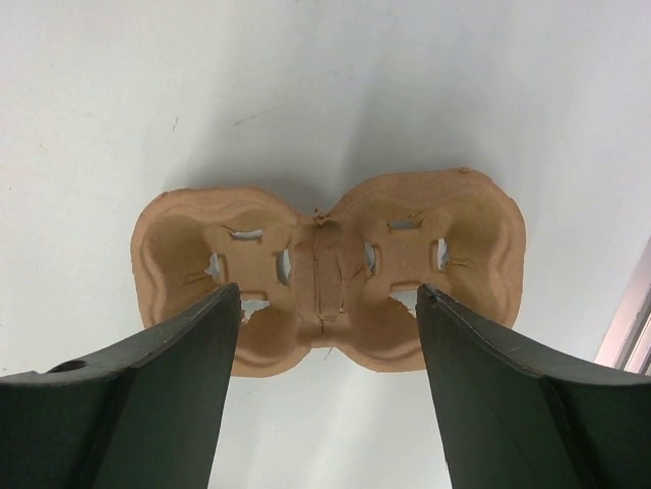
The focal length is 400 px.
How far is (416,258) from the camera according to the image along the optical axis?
245 mm

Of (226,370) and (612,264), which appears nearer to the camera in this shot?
(226,370)

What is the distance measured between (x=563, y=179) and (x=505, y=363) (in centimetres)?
20.0

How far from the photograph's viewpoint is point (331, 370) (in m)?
0.27

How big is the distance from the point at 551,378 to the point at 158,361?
0.07 m

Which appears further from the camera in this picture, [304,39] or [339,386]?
[339,386]

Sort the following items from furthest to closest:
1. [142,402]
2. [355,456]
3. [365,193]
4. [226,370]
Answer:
[355,456]
[365,193]
[226,370]
[142,402]

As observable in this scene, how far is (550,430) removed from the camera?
0.06m

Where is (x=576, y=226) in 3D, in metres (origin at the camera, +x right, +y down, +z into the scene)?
(0.150, -0.012, 0.240)

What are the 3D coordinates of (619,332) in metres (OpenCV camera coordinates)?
(0.190, 0.056, 0.258)

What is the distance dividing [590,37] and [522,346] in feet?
0.71

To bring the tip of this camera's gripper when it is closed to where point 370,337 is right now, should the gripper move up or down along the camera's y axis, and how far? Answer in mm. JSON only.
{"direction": "down", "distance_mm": 34}

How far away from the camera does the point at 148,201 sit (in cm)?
25.5

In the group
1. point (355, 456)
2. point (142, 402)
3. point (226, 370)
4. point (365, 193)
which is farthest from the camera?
point (355, 456)

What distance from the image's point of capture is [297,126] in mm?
240

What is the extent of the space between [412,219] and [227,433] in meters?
0.20

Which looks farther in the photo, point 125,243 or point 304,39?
point 125,243

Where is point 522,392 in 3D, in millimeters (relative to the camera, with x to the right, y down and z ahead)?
(33, 25, 68)

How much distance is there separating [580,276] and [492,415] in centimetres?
20.6

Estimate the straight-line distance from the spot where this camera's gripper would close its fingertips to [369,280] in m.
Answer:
0.10

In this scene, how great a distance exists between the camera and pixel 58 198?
259 millimetres

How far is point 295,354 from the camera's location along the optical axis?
213mm

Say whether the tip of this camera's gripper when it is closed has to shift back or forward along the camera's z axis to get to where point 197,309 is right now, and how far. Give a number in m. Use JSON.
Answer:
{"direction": "back", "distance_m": 0.034}

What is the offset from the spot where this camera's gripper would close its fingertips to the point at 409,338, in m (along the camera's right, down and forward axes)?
(0.045, 0.033, 0.068)

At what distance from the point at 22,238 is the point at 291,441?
23.2cm

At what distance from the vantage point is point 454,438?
10.7cm

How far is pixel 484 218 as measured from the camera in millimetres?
212
